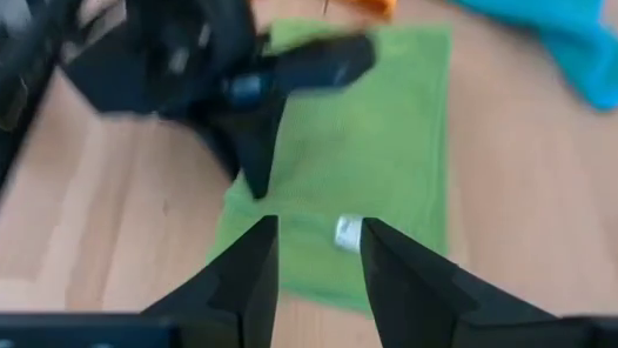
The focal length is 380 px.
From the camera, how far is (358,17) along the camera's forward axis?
34.9 centimetres

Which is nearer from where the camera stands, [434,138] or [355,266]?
[355,266]

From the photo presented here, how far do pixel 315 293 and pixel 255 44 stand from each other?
153 millimetres

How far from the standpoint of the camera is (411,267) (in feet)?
0.24

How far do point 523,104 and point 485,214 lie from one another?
10.5 centimetres

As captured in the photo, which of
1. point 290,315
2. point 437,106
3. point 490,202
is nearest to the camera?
point 290,315

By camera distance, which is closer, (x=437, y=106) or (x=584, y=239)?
(x=584, y=239)

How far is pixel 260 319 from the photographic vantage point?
71mm

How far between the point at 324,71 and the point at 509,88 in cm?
21.3

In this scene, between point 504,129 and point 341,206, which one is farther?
point 504,129

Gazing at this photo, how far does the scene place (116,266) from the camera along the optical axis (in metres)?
0.25

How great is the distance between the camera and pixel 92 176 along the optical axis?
0.902 ft

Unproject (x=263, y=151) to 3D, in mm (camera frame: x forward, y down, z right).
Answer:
(235, -14, -28)

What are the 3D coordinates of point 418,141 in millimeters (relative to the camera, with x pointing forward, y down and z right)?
(290, -24, 82)

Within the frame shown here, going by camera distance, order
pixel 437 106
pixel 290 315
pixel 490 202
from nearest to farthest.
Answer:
pixel 290 315, pixel 490 202, pixel 437 106

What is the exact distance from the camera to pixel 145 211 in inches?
10.38

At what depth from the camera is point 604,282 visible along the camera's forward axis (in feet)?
0.81

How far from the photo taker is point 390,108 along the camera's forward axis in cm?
30.2

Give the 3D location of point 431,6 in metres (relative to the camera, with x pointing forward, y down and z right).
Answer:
(0.356, -0.154, 0.113)

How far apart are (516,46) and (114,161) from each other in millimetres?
345

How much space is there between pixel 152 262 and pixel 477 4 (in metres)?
0.34

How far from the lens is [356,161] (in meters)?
0.28
